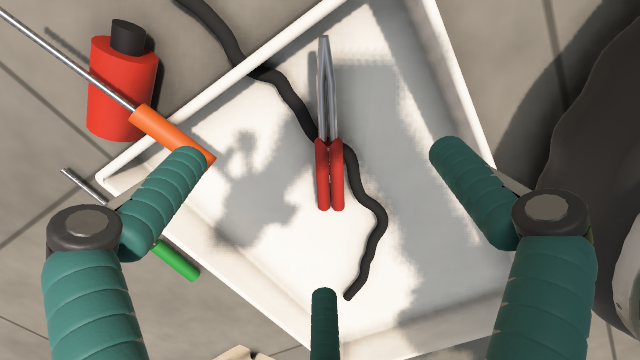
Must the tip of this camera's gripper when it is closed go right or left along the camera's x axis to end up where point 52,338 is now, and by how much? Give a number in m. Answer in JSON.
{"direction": "left", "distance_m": 0.049}

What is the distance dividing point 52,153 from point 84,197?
0.240 feet

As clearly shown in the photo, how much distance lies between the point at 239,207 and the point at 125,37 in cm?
23.6

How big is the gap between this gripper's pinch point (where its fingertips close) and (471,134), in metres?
0.227

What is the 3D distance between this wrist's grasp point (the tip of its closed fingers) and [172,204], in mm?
62

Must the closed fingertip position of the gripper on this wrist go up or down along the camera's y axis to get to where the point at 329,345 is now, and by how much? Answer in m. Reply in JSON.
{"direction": "down", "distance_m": 0.061}

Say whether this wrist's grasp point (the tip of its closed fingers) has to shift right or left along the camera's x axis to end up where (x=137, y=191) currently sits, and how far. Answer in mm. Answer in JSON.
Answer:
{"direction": "left", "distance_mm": 53}

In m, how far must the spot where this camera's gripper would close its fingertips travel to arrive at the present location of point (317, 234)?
0.319

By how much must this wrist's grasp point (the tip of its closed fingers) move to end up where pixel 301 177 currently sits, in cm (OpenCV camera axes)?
(-2.5, -1.8, 25.6)

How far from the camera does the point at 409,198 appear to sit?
401 mm

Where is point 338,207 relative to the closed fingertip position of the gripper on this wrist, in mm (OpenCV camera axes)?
(25, 23, 256)

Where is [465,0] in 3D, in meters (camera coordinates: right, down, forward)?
(0.144, -0.177, 0.282)

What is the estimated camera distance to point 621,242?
0.265 meters

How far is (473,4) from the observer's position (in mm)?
284

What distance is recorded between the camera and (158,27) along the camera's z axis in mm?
299

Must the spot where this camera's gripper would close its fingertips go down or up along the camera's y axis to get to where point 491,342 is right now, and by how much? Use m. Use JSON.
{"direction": "down", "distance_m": 0.017}

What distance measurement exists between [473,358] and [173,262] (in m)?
0.680

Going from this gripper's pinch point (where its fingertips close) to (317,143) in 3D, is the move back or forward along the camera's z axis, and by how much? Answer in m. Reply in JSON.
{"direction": "forward", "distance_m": 0.193}

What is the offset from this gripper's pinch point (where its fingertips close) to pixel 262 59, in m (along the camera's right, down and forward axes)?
(-0.050, -0.118, 0.118)

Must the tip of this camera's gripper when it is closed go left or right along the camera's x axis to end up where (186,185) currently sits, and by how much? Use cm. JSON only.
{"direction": "left", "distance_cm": 4.5}
